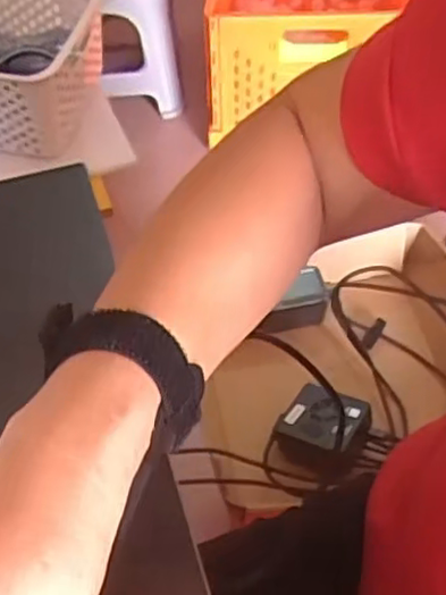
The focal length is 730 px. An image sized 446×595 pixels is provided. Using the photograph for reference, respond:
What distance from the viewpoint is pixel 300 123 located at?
0.329 m

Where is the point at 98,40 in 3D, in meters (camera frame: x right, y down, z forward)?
(-0.147, -0.285, 0.891)

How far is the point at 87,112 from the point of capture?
86.7cm

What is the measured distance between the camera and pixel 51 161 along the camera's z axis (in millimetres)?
861

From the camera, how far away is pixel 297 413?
30.05 inches

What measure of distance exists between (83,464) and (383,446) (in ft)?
1.903

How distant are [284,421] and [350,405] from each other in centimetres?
6.9

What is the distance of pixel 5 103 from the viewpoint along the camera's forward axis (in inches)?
31.82

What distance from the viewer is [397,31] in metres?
0.291

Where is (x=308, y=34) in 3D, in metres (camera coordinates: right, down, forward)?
(0.153, -0.476, 1.494)

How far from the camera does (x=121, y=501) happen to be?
0.733 feet

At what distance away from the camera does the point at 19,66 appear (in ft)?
2.780

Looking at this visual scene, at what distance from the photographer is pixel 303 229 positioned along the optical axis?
319mm

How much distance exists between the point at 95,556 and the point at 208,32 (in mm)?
1399

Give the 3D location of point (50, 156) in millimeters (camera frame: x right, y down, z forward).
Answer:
(-198, -154, 855)
